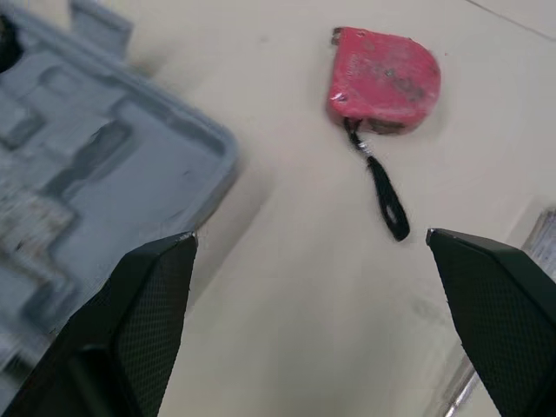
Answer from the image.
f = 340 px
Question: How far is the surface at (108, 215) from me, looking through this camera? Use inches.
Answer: 6.2

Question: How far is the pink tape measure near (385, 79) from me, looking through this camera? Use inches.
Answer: 7.1

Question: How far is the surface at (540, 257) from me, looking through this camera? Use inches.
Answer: 6.0

